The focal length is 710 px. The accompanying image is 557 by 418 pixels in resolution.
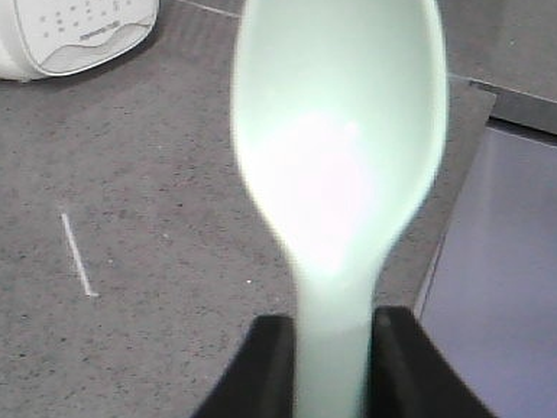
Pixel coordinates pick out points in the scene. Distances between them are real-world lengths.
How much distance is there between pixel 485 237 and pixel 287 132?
0.799 meters

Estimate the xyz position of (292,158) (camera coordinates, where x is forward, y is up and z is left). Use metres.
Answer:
(0.126, 0.009, -0.003)

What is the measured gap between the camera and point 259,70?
0.130m

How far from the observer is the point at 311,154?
0.415 ft

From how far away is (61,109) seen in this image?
26.63 inches

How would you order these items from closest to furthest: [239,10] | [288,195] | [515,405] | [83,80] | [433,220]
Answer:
[288,195] → [433,220] → [83,80] → [239,10] → [515,405]

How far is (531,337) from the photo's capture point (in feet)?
3.175

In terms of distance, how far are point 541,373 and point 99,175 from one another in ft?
2.331

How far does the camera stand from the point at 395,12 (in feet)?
0.436

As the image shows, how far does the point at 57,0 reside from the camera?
0.630 m

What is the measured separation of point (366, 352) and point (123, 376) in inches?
15.67

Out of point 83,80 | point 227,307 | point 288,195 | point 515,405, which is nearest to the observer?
point 288,195

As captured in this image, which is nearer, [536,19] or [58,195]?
[58,195]

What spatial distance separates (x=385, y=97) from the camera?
0.130m

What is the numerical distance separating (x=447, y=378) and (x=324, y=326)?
0.024 m

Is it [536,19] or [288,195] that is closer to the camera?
[288,195]

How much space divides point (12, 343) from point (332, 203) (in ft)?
1.412

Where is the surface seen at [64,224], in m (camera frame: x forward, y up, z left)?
(0.576, -0.012, 0.168)

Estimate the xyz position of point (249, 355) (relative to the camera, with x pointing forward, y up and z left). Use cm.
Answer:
(10.1, -2.0, 0.4)

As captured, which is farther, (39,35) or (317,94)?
(39,35)

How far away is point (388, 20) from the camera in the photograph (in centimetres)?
13.3

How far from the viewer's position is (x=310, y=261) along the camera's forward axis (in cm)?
11.6

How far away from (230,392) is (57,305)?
458 mm
